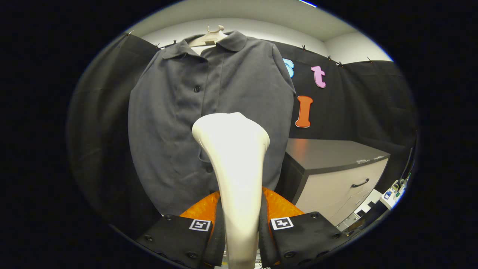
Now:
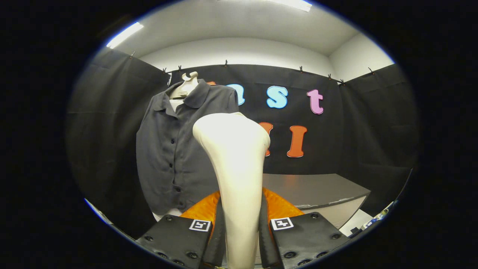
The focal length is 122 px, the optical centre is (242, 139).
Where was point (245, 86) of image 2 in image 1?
hidden
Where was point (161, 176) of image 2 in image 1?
[176, 150]
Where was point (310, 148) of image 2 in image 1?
[316, 119]
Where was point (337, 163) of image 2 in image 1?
[339, 137]
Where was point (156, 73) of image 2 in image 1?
[148, 48]
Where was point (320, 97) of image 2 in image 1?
[322, 73]
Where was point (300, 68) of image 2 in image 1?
[303, 47]
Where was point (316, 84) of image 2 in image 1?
[318, 62]
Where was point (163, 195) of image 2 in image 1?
[181, 181]
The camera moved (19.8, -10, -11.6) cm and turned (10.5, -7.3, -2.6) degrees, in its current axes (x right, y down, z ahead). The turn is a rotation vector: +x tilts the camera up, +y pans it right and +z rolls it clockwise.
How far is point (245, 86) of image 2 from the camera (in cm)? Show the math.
In image 1: hidden, so can't triangulate
Depth by eye ≈ 113.2 cm
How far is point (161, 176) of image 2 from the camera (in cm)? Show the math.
In image 1: (176, 150)
Lens distortion: too large to triangulate
Depth by eye ≈ 39.8 cm
